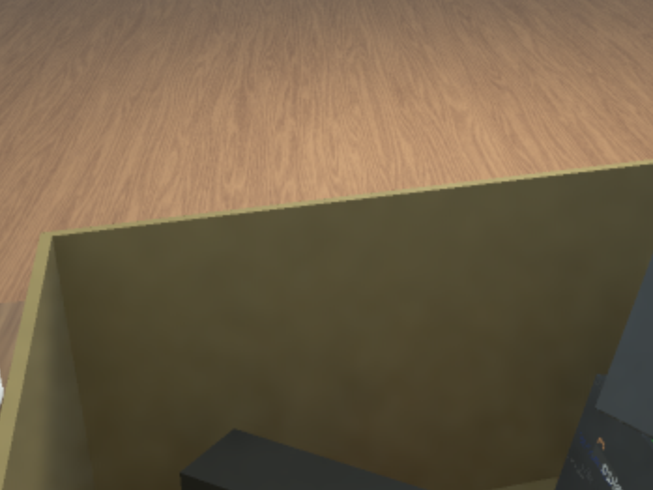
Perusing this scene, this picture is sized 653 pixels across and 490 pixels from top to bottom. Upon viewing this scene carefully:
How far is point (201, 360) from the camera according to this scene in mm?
451

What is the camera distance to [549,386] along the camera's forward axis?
0.49 meters

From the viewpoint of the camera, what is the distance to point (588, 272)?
0.47 m

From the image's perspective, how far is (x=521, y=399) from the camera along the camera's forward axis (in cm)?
49.1

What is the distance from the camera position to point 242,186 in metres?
2.46

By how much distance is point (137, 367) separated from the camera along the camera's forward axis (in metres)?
0.45

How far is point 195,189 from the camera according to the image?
8.074 feet

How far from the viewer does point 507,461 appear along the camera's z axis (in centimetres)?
50.6

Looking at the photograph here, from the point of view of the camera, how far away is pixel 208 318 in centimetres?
44.3
